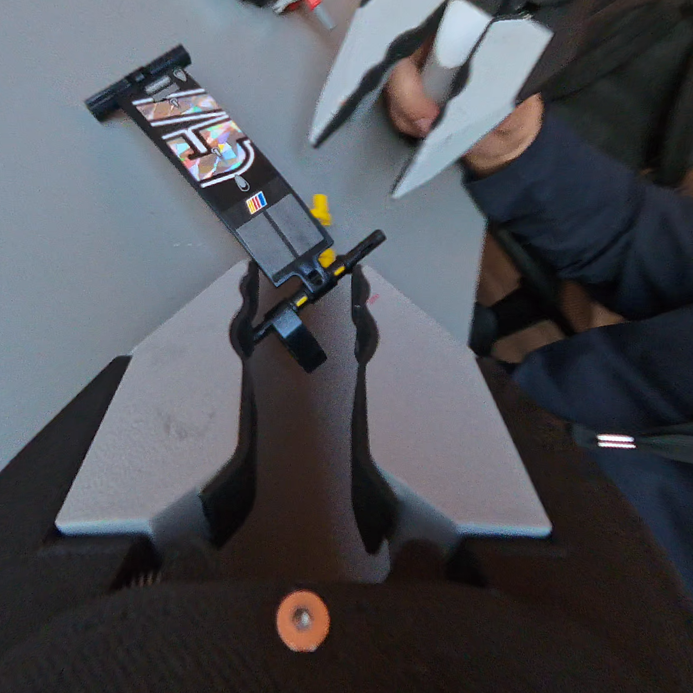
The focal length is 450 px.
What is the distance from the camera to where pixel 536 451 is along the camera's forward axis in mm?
79

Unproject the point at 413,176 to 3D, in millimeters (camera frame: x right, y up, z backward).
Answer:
(27, 71, -182)

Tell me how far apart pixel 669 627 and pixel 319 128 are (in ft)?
0.591

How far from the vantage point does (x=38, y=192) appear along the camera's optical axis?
0.408 feet

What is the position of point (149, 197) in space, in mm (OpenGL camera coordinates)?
(-72, 55, -151)

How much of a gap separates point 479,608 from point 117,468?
0.054m

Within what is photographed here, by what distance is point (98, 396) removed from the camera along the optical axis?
81mm

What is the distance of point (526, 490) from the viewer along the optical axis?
73 mm

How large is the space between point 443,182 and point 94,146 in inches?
9.87

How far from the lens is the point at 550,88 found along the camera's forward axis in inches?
41.64

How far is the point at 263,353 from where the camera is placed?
17.1 cm

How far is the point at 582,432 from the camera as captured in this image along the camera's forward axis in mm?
299

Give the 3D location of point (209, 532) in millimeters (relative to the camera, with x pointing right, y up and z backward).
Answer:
(-22, -29, -72)

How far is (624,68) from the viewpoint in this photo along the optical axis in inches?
40.86

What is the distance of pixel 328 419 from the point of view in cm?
18.6
